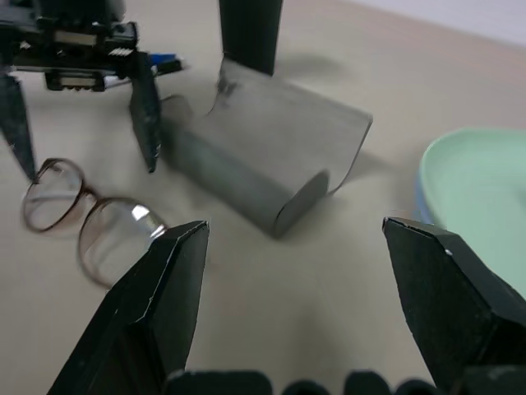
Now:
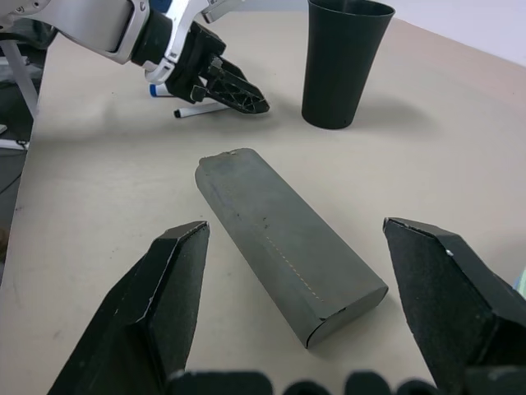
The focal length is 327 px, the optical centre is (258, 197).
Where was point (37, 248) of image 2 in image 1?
out of view
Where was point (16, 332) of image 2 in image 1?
out of view
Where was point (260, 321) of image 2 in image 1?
hidden
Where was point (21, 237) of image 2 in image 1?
out of view
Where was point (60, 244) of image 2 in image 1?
out of view
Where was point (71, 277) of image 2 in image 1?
out of view
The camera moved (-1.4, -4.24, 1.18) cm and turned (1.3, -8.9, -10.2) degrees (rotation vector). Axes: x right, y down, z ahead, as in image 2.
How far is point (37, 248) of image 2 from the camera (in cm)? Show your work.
Same point in image 1: out of view, so can't triangulate
Depth by eye ≈ 20.9 cm
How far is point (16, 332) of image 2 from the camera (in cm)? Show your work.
Same point in image 1: out of view, so can't triangulate
Depth by eye ≈ 16.9 cm
